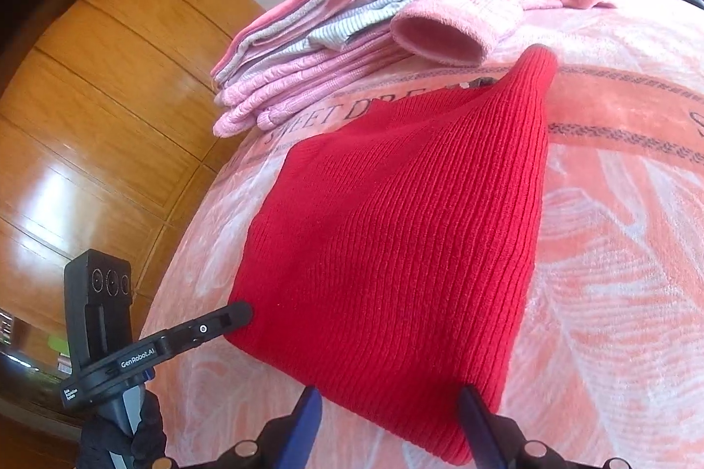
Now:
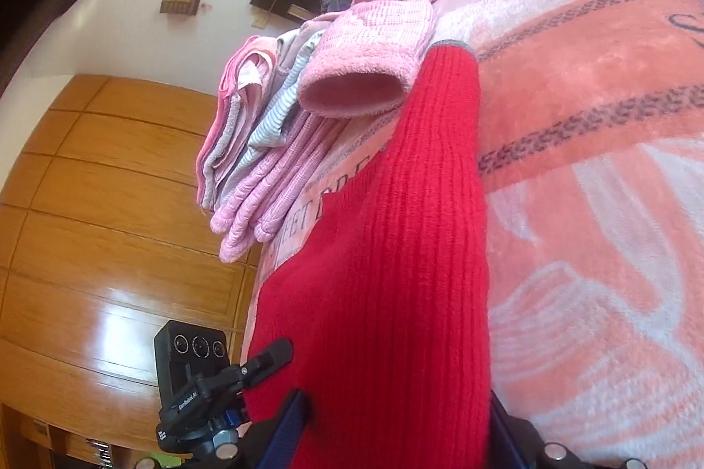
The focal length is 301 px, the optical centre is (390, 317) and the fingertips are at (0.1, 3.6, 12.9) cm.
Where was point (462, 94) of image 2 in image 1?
[545, 90]
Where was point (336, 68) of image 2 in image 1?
[442, 17]
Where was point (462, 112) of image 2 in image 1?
[542, 102]
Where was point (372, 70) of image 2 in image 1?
[469, 33]
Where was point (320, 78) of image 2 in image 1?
[425, 17]
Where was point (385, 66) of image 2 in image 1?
[479, 36]
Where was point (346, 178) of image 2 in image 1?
[393, 97]
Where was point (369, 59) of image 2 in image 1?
[471, 25]
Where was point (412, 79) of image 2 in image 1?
[490, 54]
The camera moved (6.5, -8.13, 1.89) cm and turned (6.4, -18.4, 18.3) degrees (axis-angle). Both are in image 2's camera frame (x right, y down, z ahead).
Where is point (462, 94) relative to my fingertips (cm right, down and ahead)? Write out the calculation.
Match in image 1: (545, 90)
Lens distortion: too large to triangulate
Estimated depth ≈ 11.6 cm
Right of the camera ≈ 3.6 cm
Down from the camera ≈ -11.1 cm
From the fingertips = (right, down, depth) - fingertips = (3.6, -11.1, 11.6) - (0.1, 3.6, 12.9) = (3.5, -14.7, -1.3) cm
Between the fingers? no
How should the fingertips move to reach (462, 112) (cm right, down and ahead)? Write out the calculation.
Match in image 1: (542, 102)
Lens distortion: too large to triangulate
Estimated depth ≈ 11.4 cm
Right of the camera ≈ 3.4 cm
Down from the camera ≈ -9.6 cm
From the fingertips = (right, down, depth) - fingertips = (3.4, -9.6, 11.4) - (0.1, 3.6, 12.9) = (3.3, -13.2, -1.5) cm
Between the fingers? no
